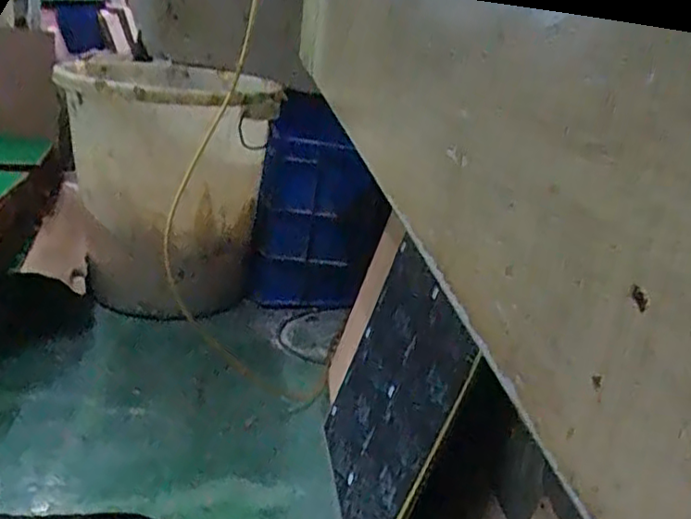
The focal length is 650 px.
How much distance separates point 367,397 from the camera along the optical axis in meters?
1.10

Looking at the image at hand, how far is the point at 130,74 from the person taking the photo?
6.208 feet

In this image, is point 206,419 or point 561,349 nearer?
point 561,349

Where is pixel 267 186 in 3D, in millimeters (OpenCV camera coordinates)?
(-204, -190, 1682)

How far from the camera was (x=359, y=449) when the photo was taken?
1034 millimetres

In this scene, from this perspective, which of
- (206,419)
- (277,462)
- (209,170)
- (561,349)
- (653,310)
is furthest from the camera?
(209,170)

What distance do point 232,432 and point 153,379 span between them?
0.858ft

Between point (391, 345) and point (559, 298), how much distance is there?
880 millimetres

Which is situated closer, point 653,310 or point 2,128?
point 653,310

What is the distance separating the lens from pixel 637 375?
141 mm

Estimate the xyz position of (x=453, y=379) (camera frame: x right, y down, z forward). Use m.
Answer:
(0.137, 0.152, 0.820)

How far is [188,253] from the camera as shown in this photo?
5.013 ft

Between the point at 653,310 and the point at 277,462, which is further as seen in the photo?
the point at 277,462

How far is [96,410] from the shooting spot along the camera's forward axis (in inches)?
48.10

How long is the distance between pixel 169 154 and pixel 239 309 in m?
0.41

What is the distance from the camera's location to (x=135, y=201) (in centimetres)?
142.9

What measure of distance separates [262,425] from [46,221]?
76.3 cm

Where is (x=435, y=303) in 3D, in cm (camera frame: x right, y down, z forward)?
(12.7, 6.2, 90.8)

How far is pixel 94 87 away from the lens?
1363 millimetres

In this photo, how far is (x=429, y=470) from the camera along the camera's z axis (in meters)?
0.87

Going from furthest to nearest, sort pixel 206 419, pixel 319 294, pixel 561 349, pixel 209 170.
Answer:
pixel 319 294
pixel 209 170
pixel 206 419
pixel 561 349

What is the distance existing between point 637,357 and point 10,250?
1489 millimetres

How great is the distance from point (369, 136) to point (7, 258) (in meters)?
1.12
